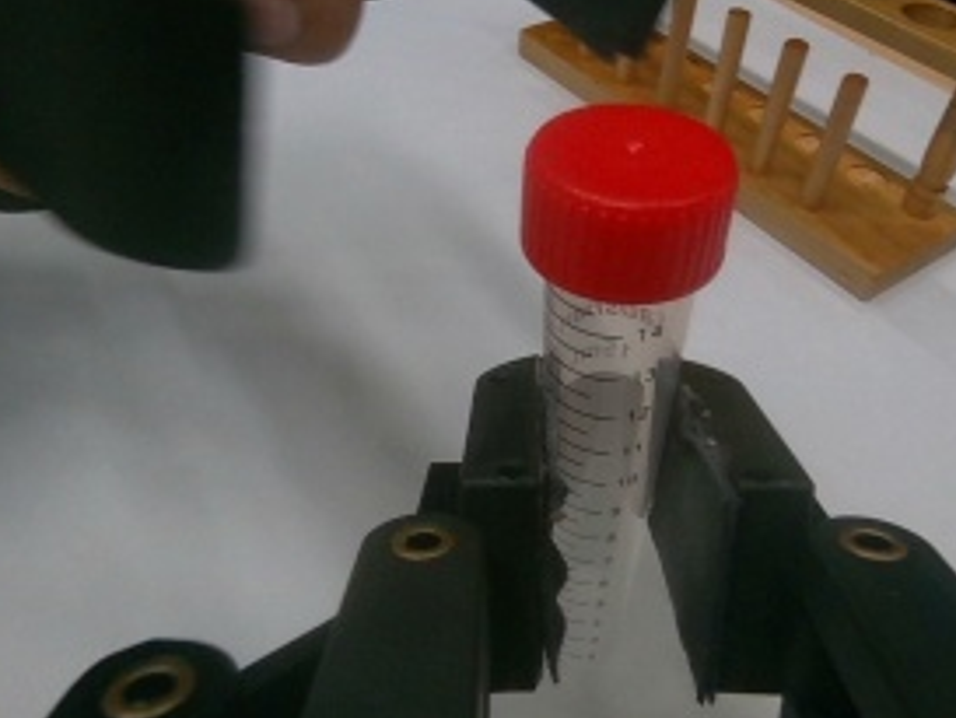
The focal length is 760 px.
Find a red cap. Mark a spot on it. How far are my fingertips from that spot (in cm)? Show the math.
Where the fingertips would meet: at (587, 443), depth: about 11.2 cm
Red cap: at (628, 166), depth: about 6.1 cm
Forward = object depth - fingertip depth = 6.1 - 11.2 = -5.1 cm
Right of the fingertips: about -0.1 cm
Down from the fingertips: about -2.6 cm
Distance = sqrt(forward^2 + right^2 + down^2) = sqrt((-5.1)^2 + (-0.1)^2 + (-2.6)^2) = 5.7 cm
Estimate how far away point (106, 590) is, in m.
0.211
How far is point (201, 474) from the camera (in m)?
0.237
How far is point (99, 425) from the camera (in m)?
0.248
